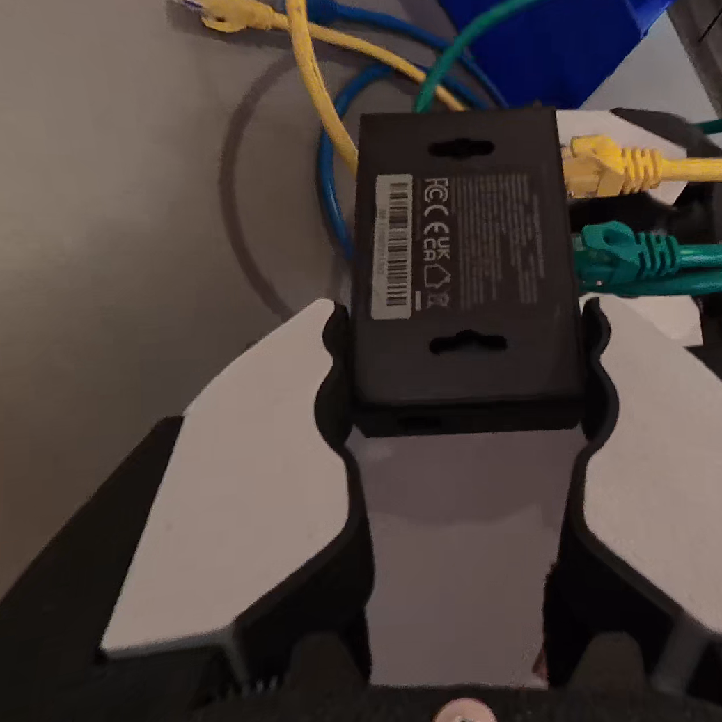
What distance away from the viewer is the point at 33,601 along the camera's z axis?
73 millimetres

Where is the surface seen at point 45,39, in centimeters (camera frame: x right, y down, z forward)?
(-10.5, -11.4, 22.2)

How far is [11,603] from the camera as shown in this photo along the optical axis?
7.4 cm

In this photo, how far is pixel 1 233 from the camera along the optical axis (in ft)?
0.68

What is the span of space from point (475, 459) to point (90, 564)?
23.7 centimetres

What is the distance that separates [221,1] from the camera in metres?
0.24

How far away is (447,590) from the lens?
27.0 centimetres

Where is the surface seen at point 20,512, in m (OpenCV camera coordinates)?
(-0.099, 0.046, 0.199)

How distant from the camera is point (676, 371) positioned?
0.09 metres

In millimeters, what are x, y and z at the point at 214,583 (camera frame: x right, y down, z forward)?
(-15, 26, 71)

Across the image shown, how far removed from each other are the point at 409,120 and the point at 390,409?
7.4cm

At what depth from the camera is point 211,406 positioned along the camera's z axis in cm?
9.9

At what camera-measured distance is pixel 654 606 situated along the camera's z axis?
0.06 m

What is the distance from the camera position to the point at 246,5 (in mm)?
247
